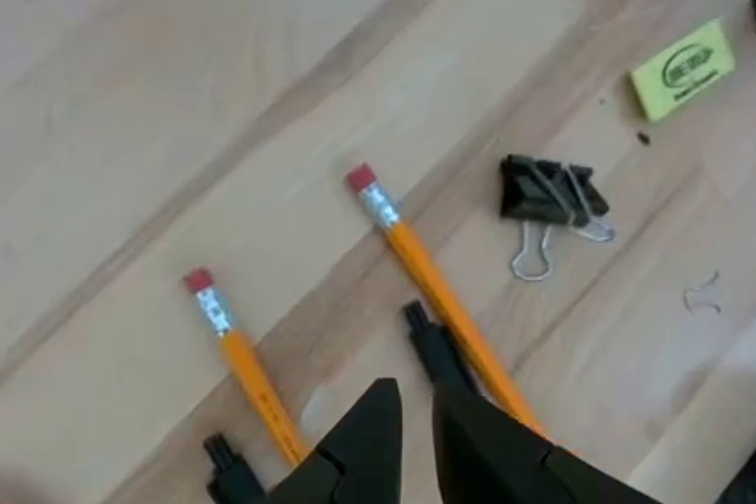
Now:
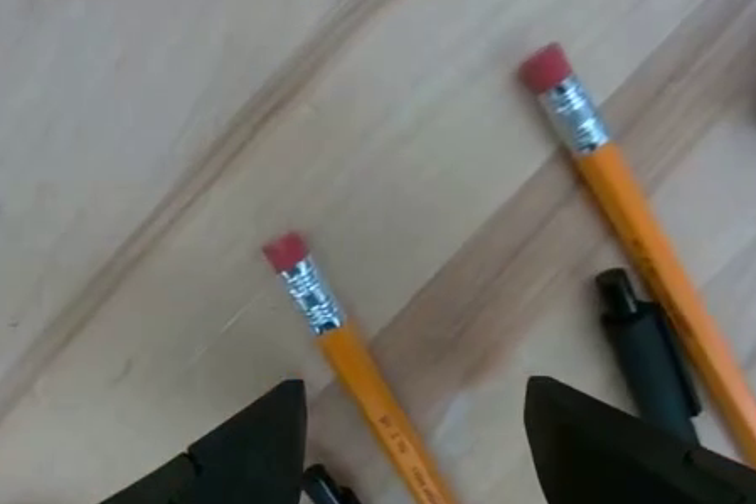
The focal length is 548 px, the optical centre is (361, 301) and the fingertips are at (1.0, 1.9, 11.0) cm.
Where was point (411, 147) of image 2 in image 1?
[281, 222]
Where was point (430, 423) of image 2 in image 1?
[299, 405]
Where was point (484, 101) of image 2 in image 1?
[326, 196]
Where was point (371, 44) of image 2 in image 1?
[256, 160]
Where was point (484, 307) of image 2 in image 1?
[331, 325]
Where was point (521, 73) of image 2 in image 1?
[347, 180]
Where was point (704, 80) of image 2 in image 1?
[460, 188]
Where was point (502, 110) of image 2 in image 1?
[338, 202]
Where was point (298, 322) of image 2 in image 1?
[205, 329]
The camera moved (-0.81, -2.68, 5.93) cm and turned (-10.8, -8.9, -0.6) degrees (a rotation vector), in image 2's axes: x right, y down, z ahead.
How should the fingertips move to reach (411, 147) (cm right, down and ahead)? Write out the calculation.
In image 1: (281, 222)
Lens distortion: small
Without the rotation = (281, 222) rotated by (10.8, 8.9, 0.6) degrees = (367, 113)
Parallax in x = 367 - 411 = -44 px
Pixels from centre = 367 - 361 = 6 px
Depth = (focal length · move right - pixels from centre · move ahead) / parallax = (548 · (-0.81) - 6 · 5.93) / (-44) = (-443.88 - 35.58) / (-44) = -479.46 / (-44) = 10.9 cm
Right of the camera = (x - centre x) · depth / focal length = (411 - 361) · 10.9 / 548 = 1.0 cm
Down from the camera = (y - centre y) · depth / focal length = (147 - 301) · 10.9 / 548 = -3.1 cm
Offset = (right, down, depth) - fingertips = (1.0, -3.1, 10.9) - (1.0, 1.9, 11.0) = (0.0, -5.0, -0.1) cm
Is that point where the fingertips would close? no
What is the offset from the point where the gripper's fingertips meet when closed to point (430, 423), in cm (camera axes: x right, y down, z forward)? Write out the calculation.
In image 1: (299, 405)
Lens distortion: small
Without the rotation = (299, 405) rotated by (10.8, 8.9, 0.6) degrees = (384, 300)
Parallax in y = 300 - 423 = -123 px
Pixels from centre = 300 - 301 = -1 px
Depth = (focal length · move down - pixels from centre · move ahead) / parallax = (548 · (-2.68) - (-1) · 5.93) / (-123) = (-1468.64 - (-5.93)) / (-123) = -1462.71 / (-123) = 11.9 cm
Right of the camera = (x - centre x) · depth / focal length = (430 - 361) · 11.9 / 548 = 1.5 cm
Down from the camera = (y - centre y) · depth / focal length = (423 - 301) · 11.9 / 548 = 2.6 cm
Offset = (right, down, depth) - fingertips = (1.5, 2.6, 11.9) - (1.0, 1.9, 11.0) = (0.5, 0.7, 0.9) cm
Is that point where the fingertips would close? maybe
